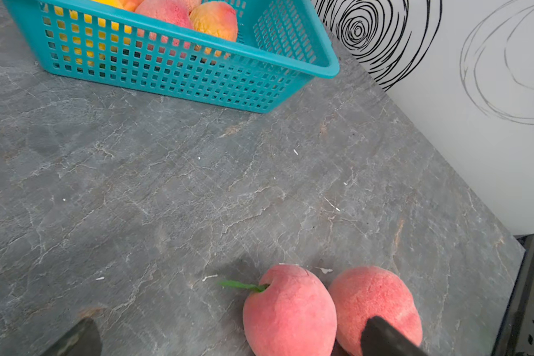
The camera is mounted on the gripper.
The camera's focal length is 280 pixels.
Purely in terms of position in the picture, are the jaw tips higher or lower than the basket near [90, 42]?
In the picture, the jaw tips appear lower than the basket near [90, 42].

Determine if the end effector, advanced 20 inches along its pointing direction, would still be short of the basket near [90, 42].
no

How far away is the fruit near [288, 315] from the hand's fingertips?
Close to 4.6 inches.

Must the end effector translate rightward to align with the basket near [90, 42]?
no

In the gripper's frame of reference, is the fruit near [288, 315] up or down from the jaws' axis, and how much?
It's 3.3 inches down.

